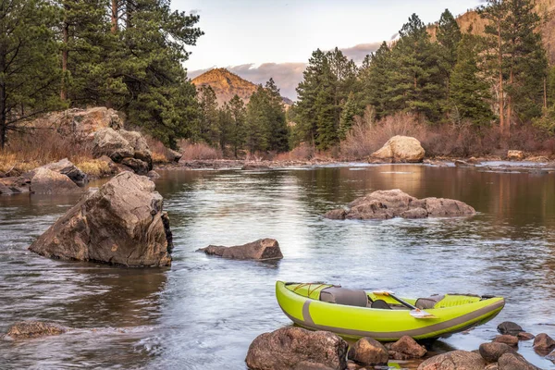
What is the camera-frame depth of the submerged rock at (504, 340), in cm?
907.0
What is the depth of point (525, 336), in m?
9.273
